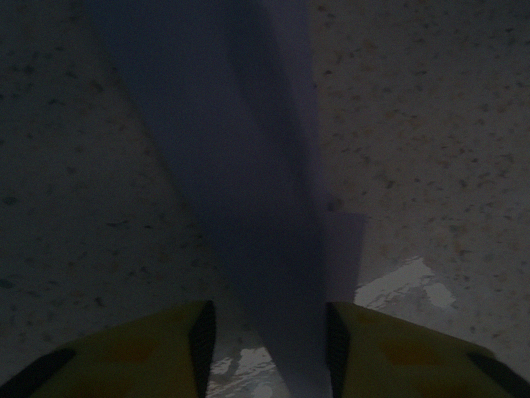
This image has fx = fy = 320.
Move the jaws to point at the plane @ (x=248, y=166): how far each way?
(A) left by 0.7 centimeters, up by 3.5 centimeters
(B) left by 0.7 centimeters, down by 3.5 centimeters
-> (A)
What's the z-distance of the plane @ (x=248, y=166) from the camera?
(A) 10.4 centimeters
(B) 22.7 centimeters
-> (A)
